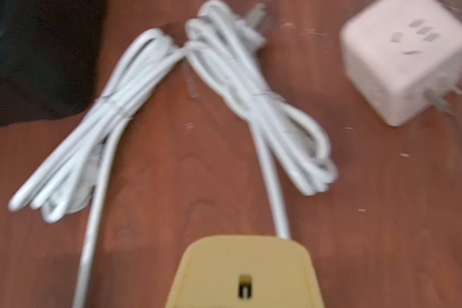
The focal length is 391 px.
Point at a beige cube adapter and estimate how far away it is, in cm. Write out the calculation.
Position in the image: (405, 51)
Endpoints: (371, 2), (442, 97)
Span in the image = sqrt((442 - 371)^2 + (97 - 2)^2) = 119 px
Actual span ≈ 7.6 cm
Distance = focal length * actual span / span in the image = 391 * 7.6 / 119 = 25.0 cm
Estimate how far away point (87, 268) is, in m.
0.31
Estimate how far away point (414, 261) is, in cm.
25.2
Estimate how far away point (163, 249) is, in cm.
30.2
